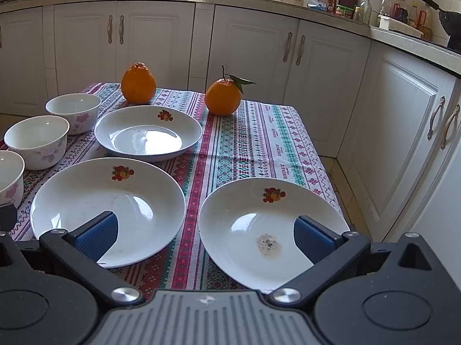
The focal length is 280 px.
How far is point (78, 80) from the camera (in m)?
1.323
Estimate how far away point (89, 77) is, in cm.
131.0
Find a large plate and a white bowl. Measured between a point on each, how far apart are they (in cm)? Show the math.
Large plate: pixel (147, 133), depth ≈ 49.4 cm
White bowl: pixel (39, 138), depth ≈ 39.9 cm
Offset in the image plane ≈ 17.2 cm
Depth offset = 49.4 - 39.9 = 9.5 cm
Straight-line distance = √(offset in the image plane² + depth offset²) = √(17.2² + 9.5²) = 19.6 cm
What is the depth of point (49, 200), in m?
0.293
